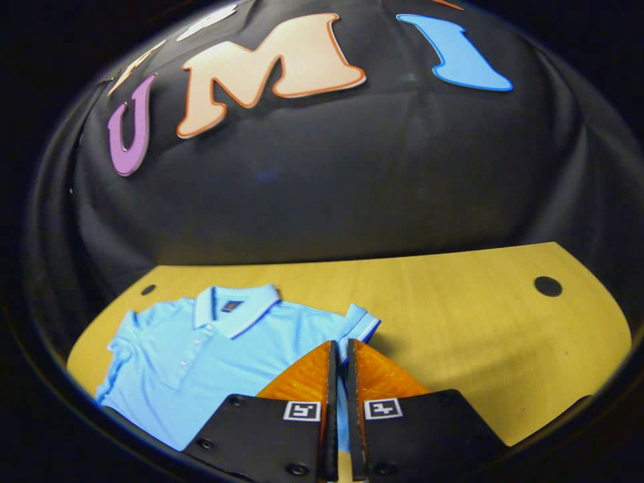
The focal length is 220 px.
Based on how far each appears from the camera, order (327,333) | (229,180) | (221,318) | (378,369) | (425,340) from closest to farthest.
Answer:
(378,369)
(425,340)
(327,333)
(221,318)
(229,180)

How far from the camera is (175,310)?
13.04 inches

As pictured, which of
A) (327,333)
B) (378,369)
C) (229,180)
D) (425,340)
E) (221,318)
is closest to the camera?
(378,369)

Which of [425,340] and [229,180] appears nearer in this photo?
[425,340]

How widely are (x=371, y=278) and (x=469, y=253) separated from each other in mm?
197

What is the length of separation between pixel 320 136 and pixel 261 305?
31.3 centimetres

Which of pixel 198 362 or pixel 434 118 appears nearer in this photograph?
pixel 198 362

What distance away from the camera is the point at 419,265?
334 millimetres

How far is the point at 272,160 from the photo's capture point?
33.2 cm

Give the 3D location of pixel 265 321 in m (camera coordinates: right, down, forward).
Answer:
(-0.083, 0.130, 0.283)

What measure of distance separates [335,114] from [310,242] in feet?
0.856

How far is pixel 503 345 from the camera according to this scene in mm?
142

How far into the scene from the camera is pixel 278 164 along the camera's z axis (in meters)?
0.334

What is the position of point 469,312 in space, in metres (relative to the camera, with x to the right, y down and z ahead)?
(0.183, 0.101, 0.209)

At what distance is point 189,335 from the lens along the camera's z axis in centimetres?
26.3

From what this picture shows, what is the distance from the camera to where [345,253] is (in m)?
0.402

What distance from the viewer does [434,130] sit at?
0.261m

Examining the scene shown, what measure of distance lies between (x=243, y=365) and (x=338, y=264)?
0.837 feet

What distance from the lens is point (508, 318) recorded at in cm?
17.2

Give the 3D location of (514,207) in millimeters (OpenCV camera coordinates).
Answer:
(374, -81, 288)

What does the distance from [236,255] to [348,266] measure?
249 mm

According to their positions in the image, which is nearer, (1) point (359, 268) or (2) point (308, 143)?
(2) point (308, 143)

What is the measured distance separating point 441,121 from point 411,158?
3.78 inches
